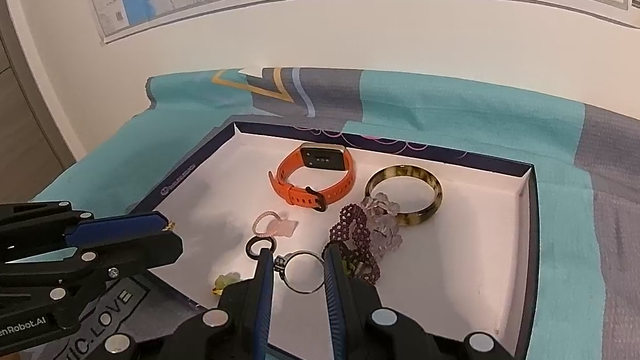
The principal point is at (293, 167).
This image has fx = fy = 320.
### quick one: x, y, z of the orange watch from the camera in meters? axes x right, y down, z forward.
(0.016, -0.021, 0.286)

